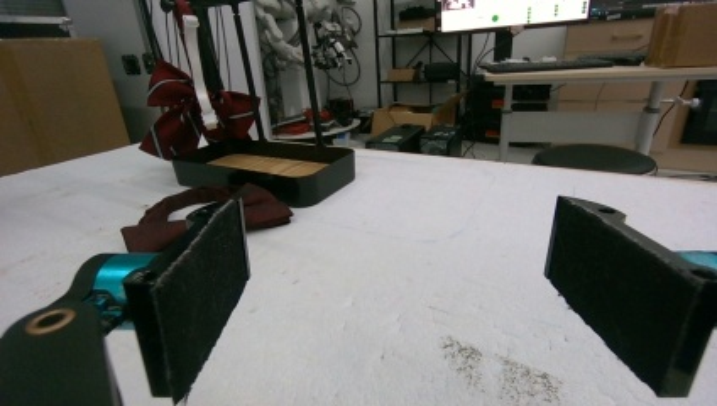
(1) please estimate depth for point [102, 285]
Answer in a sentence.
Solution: I'd estimate 69 mm.
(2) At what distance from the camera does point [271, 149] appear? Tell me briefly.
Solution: About 452 mm.
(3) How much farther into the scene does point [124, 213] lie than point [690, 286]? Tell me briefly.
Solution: Estimated 300 mm.
